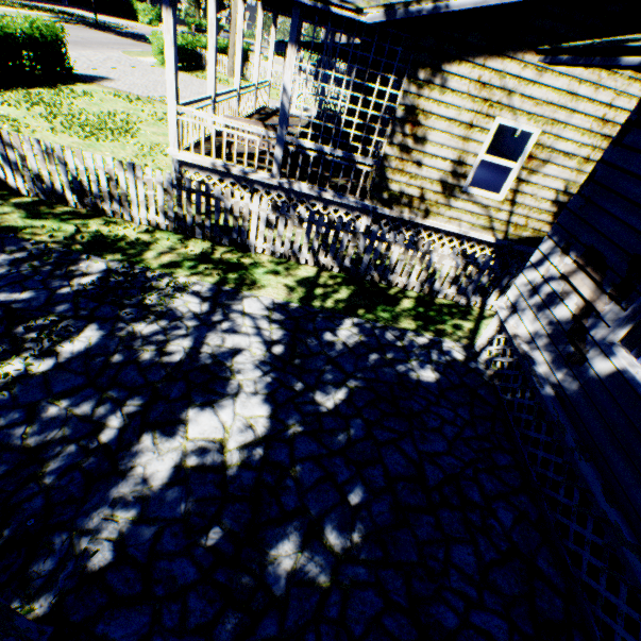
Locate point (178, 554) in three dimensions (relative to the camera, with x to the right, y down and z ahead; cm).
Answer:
(-132, 218, 320)

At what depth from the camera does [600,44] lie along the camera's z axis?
3.53m

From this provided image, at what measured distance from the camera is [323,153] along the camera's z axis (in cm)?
1187

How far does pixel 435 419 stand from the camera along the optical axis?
16.7 ft

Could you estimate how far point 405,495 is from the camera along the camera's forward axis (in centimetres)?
409

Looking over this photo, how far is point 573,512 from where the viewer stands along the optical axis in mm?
3900

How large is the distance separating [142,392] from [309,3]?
7.08 m

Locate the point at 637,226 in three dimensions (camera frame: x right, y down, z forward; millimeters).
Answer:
(3631, -1071, 3819)

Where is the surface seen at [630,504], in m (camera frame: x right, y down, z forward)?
(3.00, 1.77, 3.22)

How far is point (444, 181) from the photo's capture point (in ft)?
26.6

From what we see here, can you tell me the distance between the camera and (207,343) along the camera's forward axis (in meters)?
5.28

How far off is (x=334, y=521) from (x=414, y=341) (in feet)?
12.0

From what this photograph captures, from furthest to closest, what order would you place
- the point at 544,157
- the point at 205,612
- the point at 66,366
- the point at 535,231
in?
the point at 535,231, the point at 544,157, the point at 66,366, the point at 205,612

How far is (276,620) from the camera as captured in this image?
2987 mm

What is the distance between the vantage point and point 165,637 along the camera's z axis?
2769 mm

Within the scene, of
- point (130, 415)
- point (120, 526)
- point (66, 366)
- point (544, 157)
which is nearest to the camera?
point (120, 526)

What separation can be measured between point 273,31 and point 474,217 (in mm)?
12791

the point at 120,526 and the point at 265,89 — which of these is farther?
the point at 265,89

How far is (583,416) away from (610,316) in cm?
121

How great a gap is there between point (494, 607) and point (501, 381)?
361 cm

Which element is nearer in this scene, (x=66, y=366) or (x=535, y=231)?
(x=66, y=366)

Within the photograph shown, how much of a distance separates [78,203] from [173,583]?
7.47 metres

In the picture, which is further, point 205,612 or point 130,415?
point 130,415
